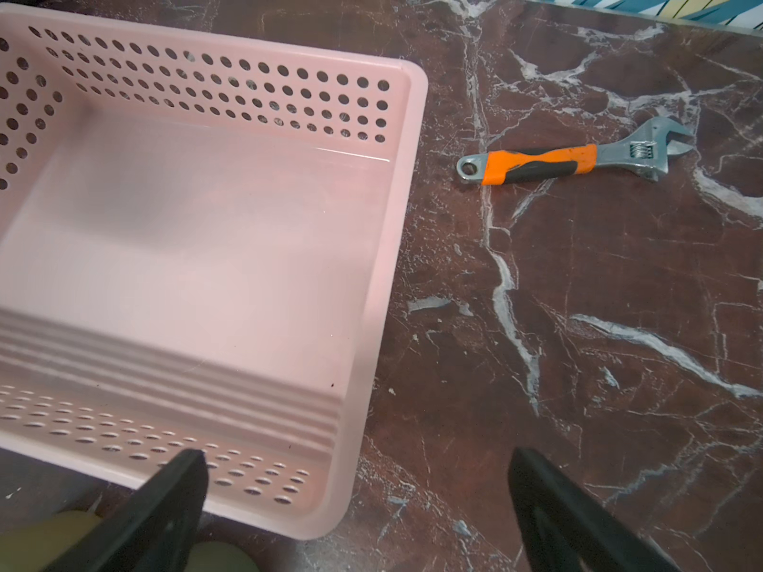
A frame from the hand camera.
Measured along the approach axis, the fingertips are short of the orange-handled wrench at column 569, row 161 by twenty-two centimetres.
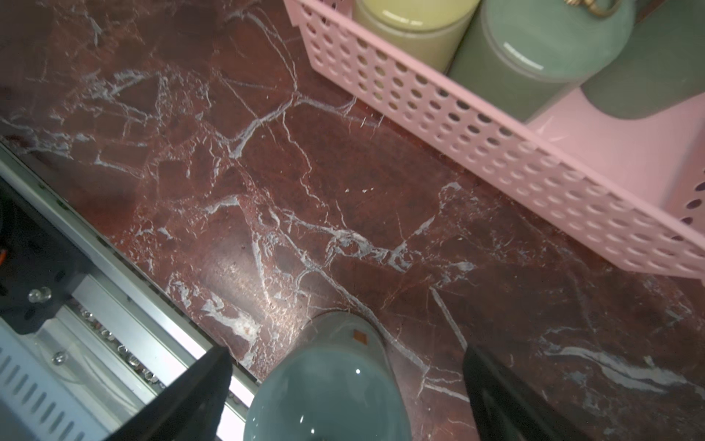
Measured along the approach axis, the fingertips are short of the pink basket at column 457, row 126 by twelve centimetres.
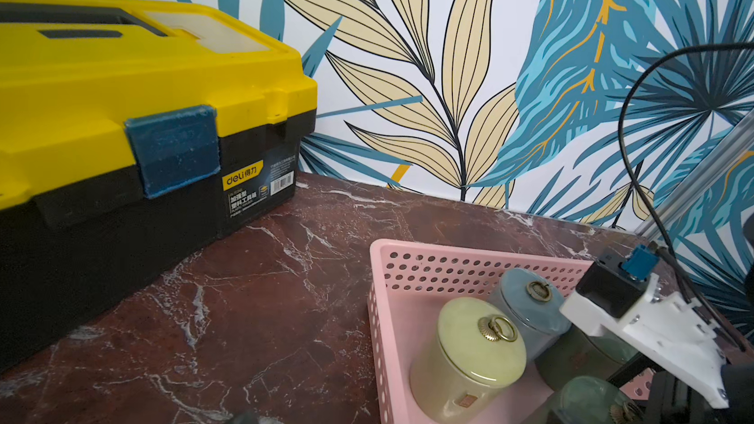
Measured along the approach axis, the fingertips are short of the blue canister by eighteen centimetres.
